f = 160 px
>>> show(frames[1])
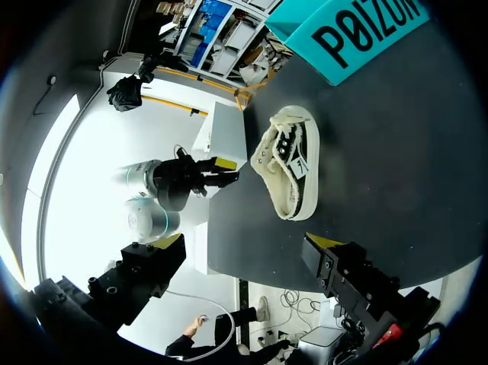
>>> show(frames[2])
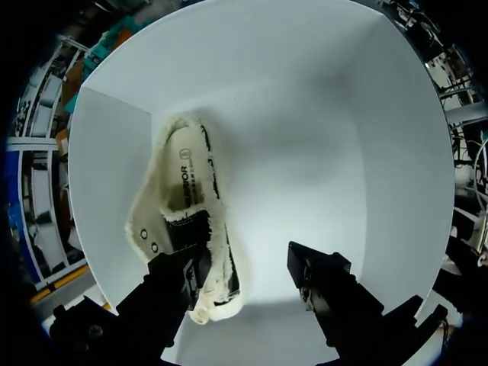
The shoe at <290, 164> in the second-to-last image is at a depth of 11 inches.
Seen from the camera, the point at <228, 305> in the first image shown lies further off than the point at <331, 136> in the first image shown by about 44 inches.
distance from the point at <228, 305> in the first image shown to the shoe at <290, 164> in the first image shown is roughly 72 inches
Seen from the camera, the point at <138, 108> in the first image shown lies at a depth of 61 inches.
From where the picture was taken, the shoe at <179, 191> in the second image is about 7 inches away.
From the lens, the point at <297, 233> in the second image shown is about 8 inches away.
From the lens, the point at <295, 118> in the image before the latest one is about 12 inches away.
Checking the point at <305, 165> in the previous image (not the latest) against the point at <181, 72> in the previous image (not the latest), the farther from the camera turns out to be the point at <181, 72> in the previous image (not the latest).
